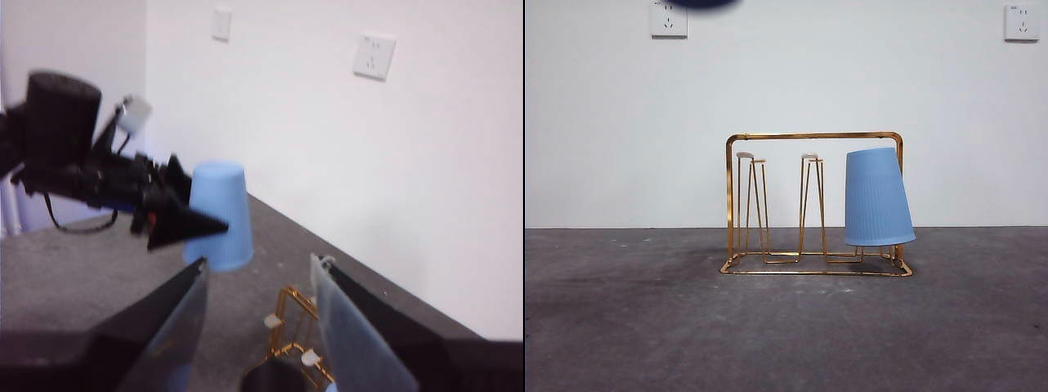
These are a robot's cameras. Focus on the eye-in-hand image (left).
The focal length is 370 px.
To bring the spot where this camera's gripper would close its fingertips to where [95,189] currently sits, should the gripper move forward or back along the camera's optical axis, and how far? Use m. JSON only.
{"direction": "forward", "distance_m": 0.233}

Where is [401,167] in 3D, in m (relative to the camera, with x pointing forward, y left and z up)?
(0.827, -0.297, 0.063)

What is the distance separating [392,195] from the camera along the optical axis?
0.86 m

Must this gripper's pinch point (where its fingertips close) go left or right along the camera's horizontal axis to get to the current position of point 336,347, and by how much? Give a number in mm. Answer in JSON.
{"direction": "right", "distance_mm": 19}

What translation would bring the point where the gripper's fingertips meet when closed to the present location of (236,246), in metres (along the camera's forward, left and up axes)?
(0.267, 0.034, -0.025)

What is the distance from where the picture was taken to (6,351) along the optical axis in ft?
0.17

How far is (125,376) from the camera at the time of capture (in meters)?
0.07

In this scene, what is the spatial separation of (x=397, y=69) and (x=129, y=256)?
71.9 centimetres

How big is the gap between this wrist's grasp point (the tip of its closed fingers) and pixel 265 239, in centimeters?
87.4

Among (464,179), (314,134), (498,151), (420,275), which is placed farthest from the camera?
(314,134)

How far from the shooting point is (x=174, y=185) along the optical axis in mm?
412

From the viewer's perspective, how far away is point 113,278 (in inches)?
30.73

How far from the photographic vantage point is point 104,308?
0.71 meters

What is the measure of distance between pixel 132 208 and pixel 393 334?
1.100 ft

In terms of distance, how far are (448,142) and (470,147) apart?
4.2 cm

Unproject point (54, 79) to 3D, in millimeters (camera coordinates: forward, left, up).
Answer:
(325, 187, 101)

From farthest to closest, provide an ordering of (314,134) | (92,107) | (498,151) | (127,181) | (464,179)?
(314,134) → (464,179) → (498,151) → (127,181) → (92,107)

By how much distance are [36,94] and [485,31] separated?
0.70 m

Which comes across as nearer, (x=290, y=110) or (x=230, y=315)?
(x=230, y=315)

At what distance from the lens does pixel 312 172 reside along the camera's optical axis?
3.290ft

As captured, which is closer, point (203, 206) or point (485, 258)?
point (203, 206)

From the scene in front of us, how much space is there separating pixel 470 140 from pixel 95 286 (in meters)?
0.80

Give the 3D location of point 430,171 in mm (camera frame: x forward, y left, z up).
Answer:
(784, -346, 49)

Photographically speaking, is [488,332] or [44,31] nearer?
[488,332]

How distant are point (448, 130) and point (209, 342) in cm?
61.8

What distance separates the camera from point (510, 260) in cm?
72.2

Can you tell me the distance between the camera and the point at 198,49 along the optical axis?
1.17 meters
